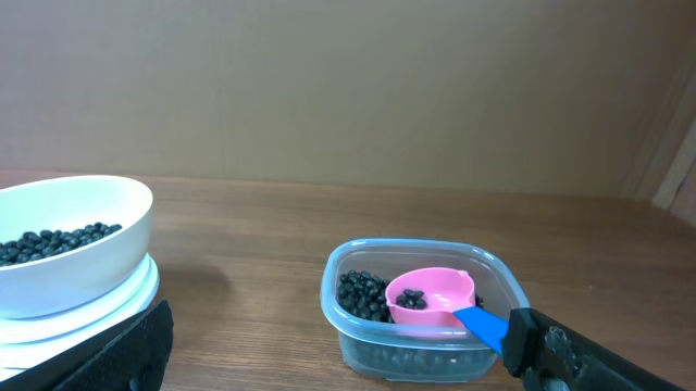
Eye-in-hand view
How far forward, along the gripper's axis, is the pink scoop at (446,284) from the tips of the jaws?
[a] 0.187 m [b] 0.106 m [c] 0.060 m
[a] 0.187 m
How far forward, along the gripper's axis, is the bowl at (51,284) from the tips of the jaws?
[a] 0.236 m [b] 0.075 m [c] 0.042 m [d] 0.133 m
[d] 0.133 m
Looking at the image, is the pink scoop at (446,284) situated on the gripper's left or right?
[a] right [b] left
[a] right
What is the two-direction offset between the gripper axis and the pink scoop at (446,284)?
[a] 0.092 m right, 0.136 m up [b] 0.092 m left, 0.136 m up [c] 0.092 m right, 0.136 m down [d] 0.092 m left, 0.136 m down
[c] 0.092 m right, 0.136 m down
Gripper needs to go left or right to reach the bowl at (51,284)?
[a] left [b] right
[a] left
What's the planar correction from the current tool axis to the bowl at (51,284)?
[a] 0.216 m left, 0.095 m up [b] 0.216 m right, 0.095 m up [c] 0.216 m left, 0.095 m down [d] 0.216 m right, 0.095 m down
[c] 0.216 m left, 0.095 m down
